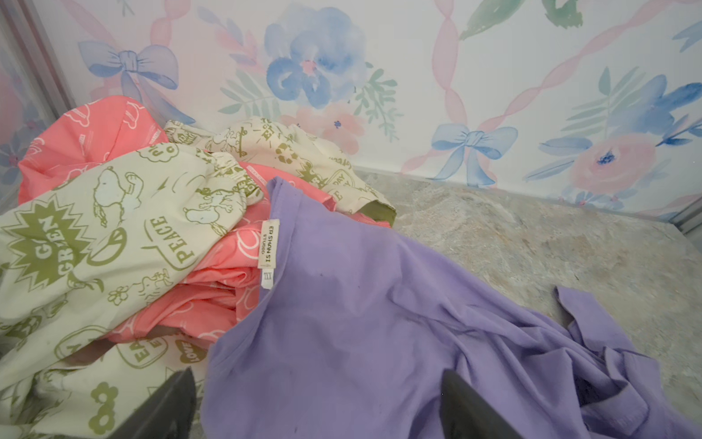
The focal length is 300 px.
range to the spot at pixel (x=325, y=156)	17.0 inches
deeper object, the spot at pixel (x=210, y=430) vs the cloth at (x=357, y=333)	the cloth at (x=357, y=333)
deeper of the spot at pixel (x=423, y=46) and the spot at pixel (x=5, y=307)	the spot at pixel (x=423, y=46)
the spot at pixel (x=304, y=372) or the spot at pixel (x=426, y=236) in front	the spot at pixel (x=304, y=372)
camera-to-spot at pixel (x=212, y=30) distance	15.5 inches
